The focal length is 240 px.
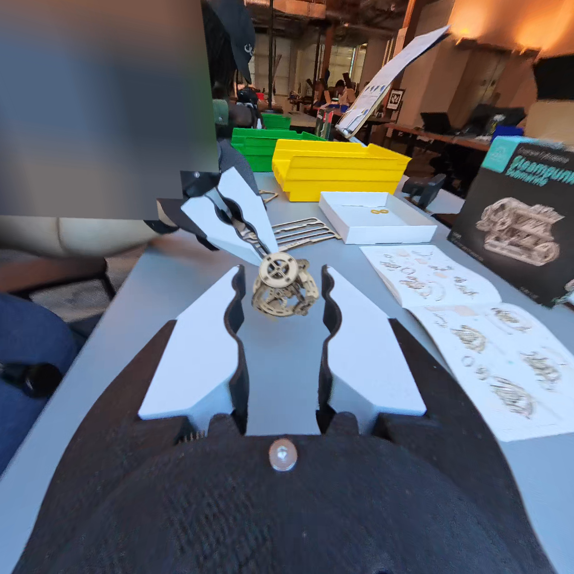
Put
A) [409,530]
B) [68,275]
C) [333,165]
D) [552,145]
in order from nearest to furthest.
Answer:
[409,530], [552,145], [68,275], [333,165]

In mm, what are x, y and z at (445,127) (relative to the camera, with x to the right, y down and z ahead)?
(1348, -1358, 2046)

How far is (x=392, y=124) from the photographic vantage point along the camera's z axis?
2.69 metres

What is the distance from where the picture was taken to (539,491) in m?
0.17

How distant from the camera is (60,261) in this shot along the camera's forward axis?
460 millimetres

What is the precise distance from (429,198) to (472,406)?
2.129 feet

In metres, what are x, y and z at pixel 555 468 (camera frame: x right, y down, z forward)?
(0.196, 0.133, 0.176)

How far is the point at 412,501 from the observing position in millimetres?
44

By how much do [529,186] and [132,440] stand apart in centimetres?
47.9

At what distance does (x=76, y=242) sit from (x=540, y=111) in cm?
245.6

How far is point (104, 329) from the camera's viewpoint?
25.1 centimetres

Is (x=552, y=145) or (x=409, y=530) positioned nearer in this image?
(x=409, y=530)

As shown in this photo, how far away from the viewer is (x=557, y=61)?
1284 mm

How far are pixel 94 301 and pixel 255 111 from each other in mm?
1238

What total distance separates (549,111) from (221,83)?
1.94 metres

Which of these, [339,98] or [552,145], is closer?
[552,145]

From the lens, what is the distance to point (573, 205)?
0.918 feet

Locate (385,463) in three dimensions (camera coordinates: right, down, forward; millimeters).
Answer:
(20, 36, 49)

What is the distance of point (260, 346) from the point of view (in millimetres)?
247

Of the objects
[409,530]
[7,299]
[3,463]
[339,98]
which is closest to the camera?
[409,530]

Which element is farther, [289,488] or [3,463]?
[3,463]

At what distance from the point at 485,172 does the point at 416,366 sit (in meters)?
0.46

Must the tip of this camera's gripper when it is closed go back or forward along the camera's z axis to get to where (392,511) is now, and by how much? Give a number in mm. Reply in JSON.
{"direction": "back", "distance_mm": 111}

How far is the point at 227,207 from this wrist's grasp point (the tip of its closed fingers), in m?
0.14

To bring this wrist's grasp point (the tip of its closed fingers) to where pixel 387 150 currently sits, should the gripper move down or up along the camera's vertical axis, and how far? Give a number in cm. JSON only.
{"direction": "up", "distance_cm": 34.2}

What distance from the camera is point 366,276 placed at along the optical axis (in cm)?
35.4

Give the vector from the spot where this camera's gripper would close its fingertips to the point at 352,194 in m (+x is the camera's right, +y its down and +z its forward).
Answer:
(0.152, -0.202, 0.405)
